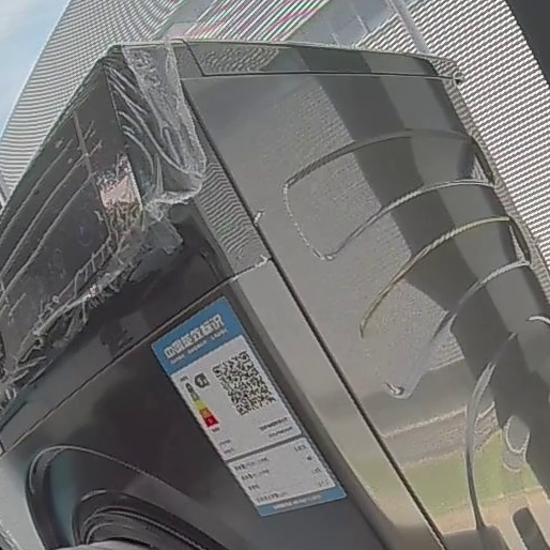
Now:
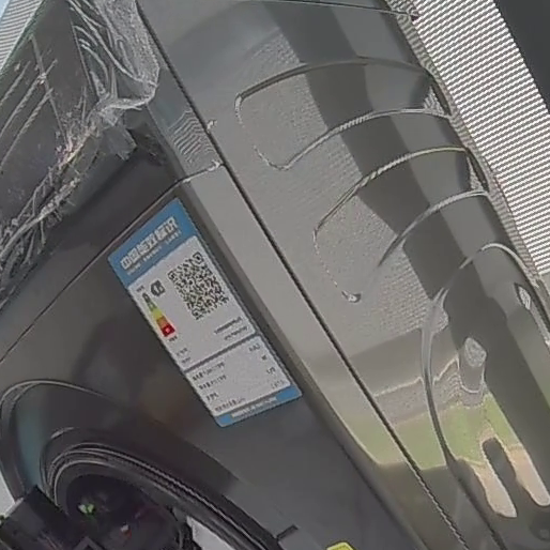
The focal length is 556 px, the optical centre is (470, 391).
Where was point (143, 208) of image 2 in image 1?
[189, 302]
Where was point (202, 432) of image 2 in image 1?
[241, 517]
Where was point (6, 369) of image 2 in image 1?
[43, 430]
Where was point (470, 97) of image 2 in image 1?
[504, 144]
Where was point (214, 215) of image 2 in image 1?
[261, 314]
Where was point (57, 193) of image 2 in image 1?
[100, 278]
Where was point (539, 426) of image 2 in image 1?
out of view
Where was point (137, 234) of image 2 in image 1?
[182, 327]
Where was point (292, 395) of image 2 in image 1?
[334, 494]
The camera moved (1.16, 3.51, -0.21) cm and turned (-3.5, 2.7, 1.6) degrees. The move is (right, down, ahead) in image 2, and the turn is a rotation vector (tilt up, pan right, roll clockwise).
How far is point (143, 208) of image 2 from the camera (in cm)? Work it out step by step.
In image 1: (189, 302)
Lens distortion: too large to triangulate
Depth by eye ≈ 24.5 cm
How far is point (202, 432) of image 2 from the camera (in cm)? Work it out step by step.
In image 1: (241, 517)
Lens distortion: too large to triangulate
Depth by eye ≈ 33.6 cm
